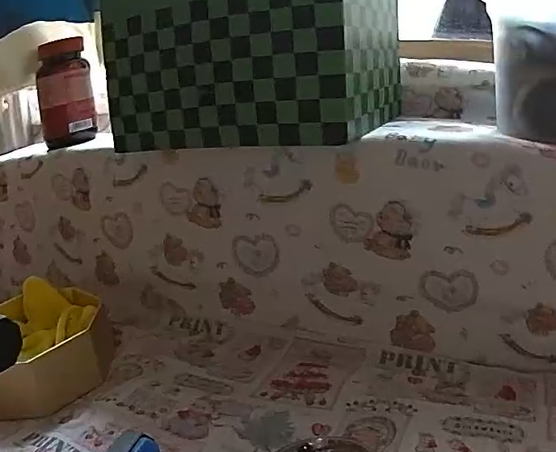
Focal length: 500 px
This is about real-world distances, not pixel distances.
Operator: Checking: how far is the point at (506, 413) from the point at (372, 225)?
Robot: ~136 mm
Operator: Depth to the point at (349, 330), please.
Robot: ~331 mm
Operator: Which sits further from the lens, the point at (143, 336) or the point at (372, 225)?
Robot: The point at (143, 336)
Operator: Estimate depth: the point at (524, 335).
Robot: ~275 mm
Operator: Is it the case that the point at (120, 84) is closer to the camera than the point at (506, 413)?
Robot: No
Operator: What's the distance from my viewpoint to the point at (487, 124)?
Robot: ~331 mm
